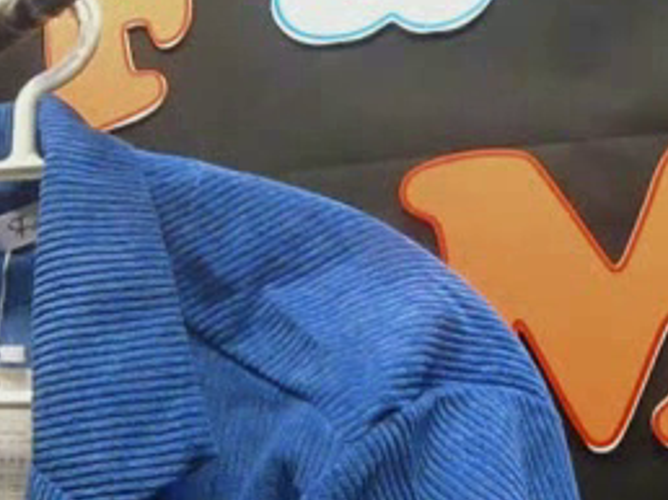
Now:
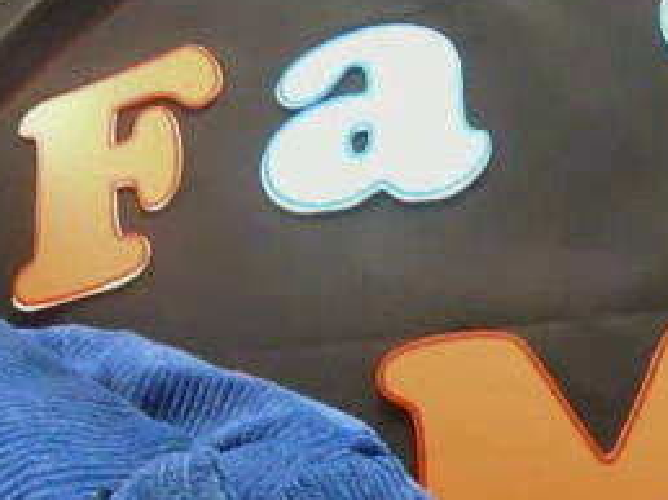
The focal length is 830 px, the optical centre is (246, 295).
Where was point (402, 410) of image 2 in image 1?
[424, 221]
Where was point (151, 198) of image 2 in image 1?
[163, 36]
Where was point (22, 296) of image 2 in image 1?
hidden
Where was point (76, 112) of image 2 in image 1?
out of view
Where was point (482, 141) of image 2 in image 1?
out of view
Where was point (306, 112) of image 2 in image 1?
out of view
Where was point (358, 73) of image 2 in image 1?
out of view
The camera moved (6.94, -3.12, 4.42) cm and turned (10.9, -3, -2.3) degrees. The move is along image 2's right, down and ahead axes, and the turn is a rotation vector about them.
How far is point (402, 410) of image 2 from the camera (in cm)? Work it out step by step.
Same point in image 1: (424, 221)
Lens distortion: too large to triangulate
Depth by eye ≈ 71.0 cm
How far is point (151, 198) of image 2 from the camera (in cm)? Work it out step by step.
Same point in image 1: (163, 36)
Lens distortion: too large to triangulate
Depth by eye ≈ 91.8 cm
